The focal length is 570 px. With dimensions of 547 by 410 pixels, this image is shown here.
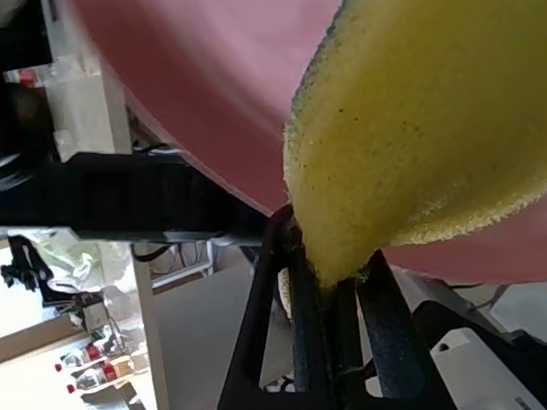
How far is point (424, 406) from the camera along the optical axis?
0.287 feet

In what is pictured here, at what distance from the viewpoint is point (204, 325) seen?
1947 mm

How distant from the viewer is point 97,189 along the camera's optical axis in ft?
1.576

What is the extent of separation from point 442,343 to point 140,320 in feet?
3.847

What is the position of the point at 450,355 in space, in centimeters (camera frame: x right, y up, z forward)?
(14.3, -12.2, 45.1)

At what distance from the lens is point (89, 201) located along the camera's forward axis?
478 mm

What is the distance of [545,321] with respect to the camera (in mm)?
1118

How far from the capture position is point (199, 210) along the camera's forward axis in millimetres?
508

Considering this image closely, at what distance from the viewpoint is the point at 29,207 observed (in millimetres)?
457

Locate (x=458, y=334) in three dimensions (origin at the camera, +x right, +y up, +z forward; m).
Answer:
(0.159, -0.112, 0.482)

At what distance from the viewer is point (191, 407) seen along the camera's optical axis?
1.766m

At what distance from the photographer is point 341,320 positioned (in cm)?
10.7

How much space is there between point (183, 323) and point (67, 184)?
4.975ft

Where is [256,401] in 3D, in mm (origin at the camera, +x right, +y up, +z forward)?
(-3, -31, 86)
